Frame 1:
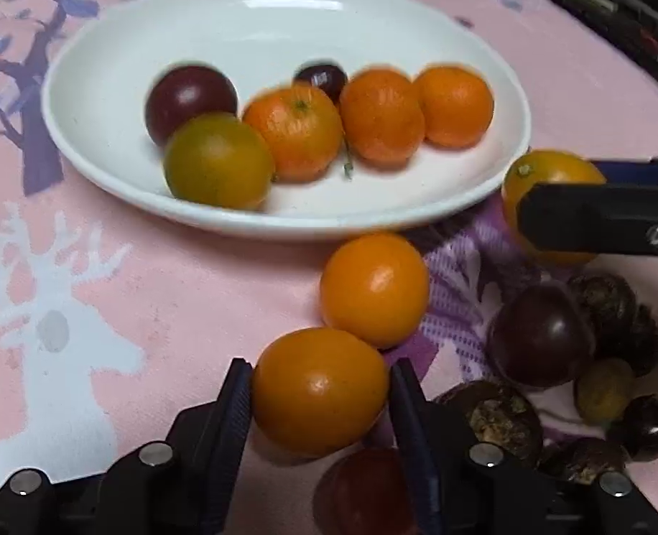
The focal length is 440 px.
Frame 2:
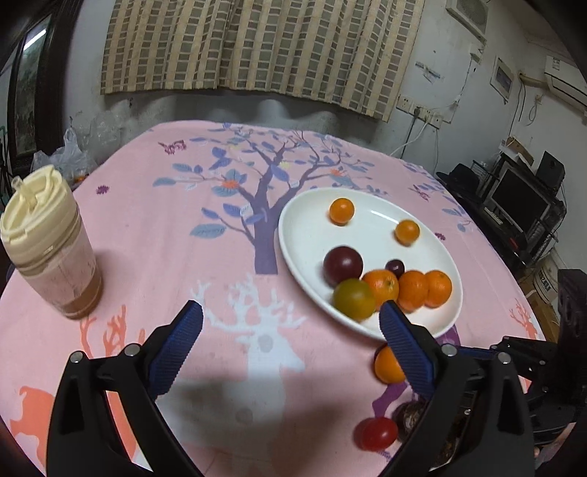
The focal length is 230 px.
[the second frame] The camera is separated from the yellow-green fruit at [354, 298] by 180 mm.
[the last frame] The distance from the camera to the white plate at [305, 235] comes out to 278 mm.
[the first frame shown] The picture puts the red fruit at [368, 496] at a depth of 104 mm.
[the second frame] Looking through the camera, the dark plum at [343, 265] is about 209 mm away.
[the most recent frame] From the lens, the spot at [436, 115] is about 945 mm away.
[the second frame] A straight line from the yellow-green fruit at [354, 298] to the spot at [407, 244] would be 190 mm long.
